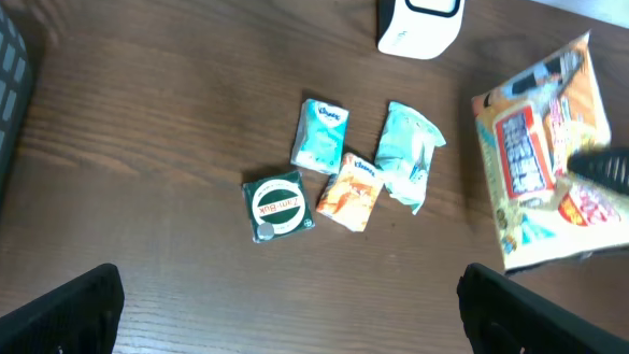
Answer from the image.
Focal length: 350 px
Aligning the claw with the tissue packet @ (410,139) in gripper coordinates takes 5 inches to the right and 3 inches down.
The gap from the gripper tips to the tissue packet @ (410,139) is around 13 inches.
